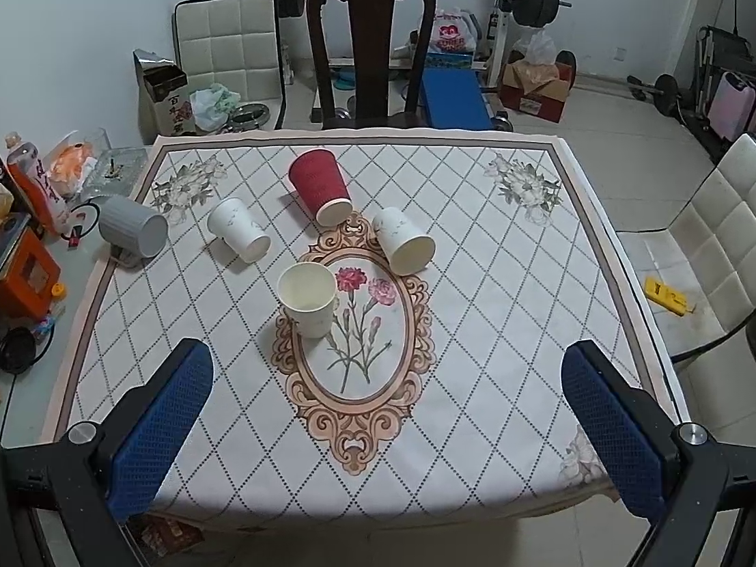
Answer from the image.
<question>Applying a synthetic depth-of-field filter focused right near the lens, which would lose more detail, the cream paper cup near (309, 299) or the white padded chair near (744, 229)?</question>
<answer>the white padded chair</answer>
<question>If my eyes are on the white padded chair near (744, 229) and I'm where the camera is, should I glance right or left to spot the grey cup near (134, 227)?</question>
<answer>left</answer>
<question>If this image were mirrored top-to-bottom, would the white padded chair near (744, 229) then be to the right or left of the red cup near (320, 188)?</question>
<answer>right</answer>
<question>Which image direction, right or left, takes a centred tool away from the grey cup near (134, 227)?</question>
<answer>right</answer>
